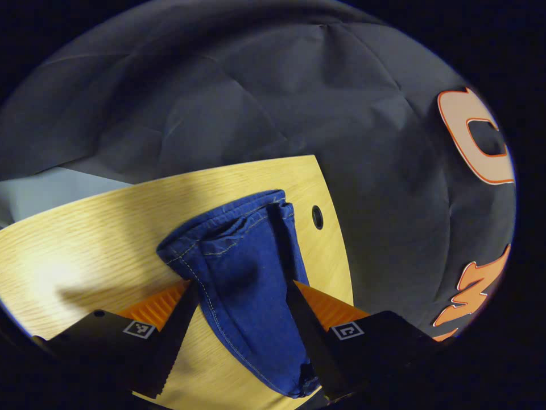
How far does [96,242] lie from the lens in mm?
81

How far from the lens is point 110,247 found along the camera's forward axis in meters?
0.089

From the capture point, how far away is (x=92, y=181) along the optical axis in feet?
1.334

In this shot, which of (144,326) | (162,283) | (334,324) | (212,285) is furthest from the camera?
(212,285)

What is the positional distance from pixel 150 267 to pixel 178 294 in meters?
0.036

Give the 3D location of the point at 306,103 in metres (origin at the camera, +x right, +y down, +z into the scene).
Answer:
(0.102, -0.303, 0.413)

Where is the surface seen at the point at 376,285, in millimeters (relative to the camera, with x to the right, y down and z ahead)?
(363, 294, 486)

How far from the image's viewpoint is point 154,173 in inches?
21.36

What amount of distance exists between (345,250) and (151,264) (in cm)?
53.6

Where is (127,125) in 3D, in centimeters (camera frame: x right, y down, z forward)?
(-37.1, -24.7, 32.0)

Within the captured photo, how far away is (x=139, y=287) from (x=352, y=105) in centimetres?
55.9

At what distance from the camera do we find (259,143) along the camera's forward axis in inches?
20.16

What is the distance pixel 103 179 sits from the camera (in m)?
0.445

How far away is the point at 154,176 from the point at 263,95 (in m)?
0.479

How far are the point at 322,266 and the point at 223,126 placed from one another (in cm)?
47.2

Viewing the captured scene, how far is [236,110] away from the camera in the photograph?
16.62 inches

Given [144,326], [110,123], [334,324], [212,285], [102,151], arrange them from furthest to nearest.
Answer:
1. [102,151]
2. [110,123]
3. [212,285]
4. [334,324]
5. [144,326]

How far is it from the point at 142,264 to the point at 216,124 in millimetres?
455

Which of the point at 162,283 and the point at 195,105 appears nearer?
the point at 162,283

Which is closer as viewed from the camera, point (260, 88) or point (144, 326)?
point (144, 326)

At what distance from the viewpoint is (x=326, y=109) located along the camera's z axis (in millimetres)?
414

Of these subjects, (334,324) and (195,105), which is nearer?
(334,324)

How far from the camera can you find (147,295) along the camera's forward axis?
0.100 meters
